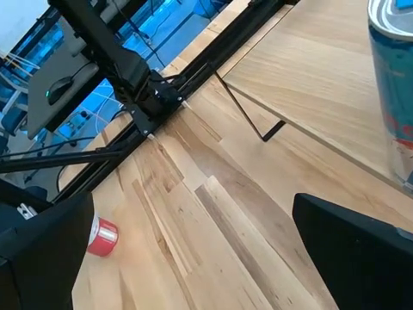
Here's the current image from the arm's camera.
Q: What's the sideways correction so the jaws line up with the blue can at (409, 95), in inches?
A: Roughly 3.3 in to the right.
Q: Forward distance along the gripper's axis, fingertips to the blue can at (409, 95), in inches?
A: The blue can at (409, 95): 0.6 in.
